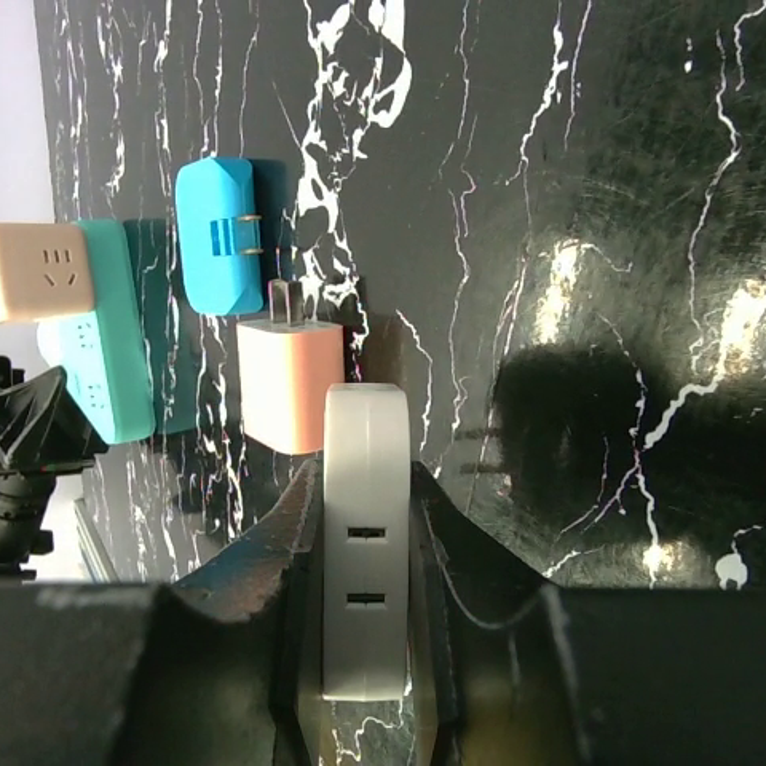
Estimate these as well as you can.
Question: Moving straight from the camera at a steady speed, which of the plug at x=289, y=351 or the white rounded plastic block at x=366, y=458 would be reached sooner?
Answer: The white rounded plastic block

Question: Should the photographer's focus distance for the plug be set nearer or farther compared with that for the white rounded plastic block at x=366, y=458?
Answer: Farther

